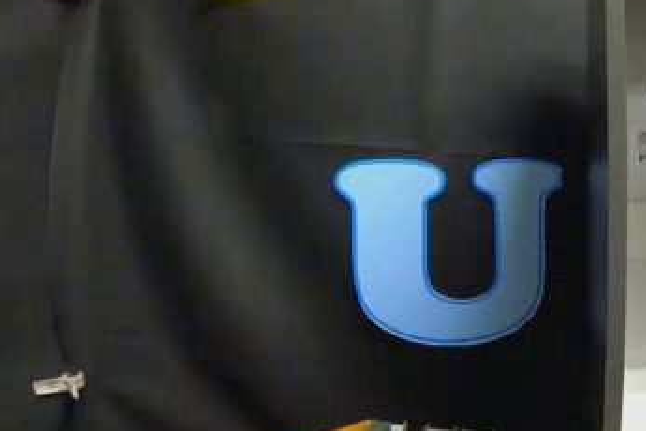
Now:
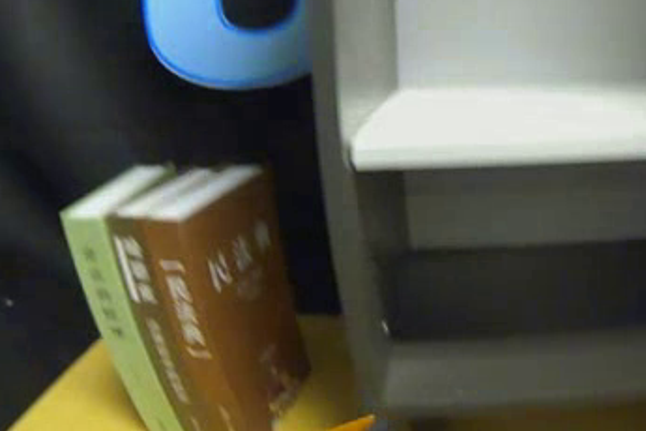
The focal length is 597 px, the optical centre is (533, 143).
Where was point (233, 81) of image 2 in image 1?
[437, 339]
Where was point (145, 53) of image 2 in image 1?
[354, 308]
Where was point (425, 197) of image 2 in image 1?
out of view
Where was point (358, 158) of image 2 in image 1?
out of view
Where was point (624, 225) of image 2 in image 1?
out of view
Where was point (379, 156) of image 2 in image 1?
out of view
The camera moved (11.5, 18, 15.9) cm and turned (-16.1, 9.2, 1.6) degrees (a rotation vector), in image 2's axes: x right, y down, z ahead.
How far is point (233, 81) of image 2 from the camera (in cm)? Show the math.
Match in image 1: (437, 339)
Lens distortion: too large to triangulate
Estimated depth: about 69.0 cm
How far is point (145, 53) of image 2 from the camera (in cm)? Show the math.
Match in image 1: (354, 308)
Lens distortion: too large to triangulate
Estimated depth: about 65.4 cm
